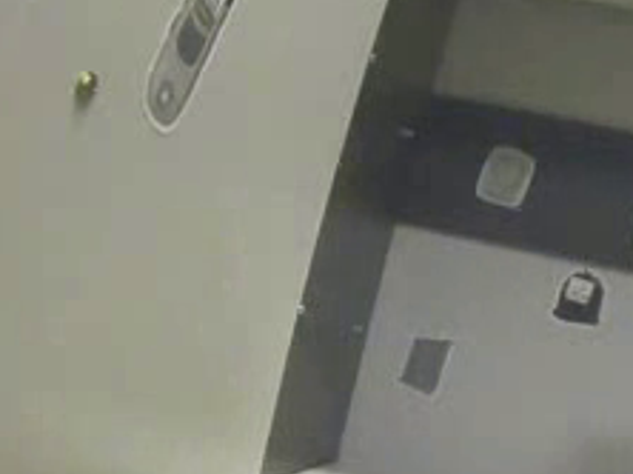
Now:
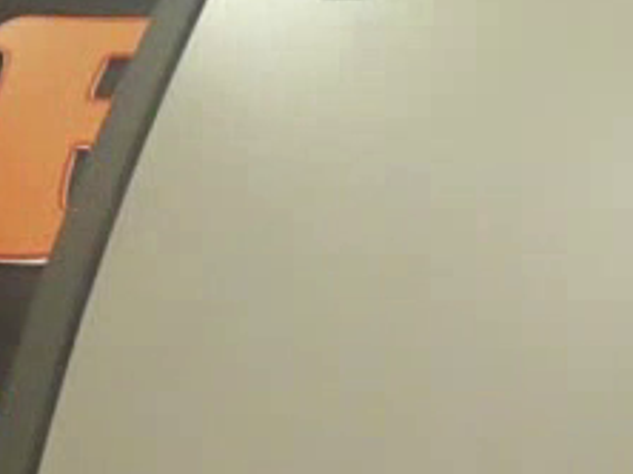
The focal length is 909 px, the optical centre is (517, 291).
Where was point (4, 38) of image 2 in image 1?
out of view
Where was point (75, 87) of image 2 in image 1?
out of view
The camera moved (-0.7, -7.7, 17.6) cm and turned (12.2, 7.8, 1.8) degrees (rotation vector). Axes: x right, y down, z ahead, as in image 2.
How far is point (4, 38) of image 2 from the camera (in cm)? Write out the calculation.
Same point in image 1: out of view, so can't triangulate
Depth by eye ≈ 84.6 cm
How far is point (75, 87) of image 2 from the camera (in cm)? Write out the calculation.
Same point in image 1: out of view, so can't triangulate
Depth by eye ≈ 83.0 cm
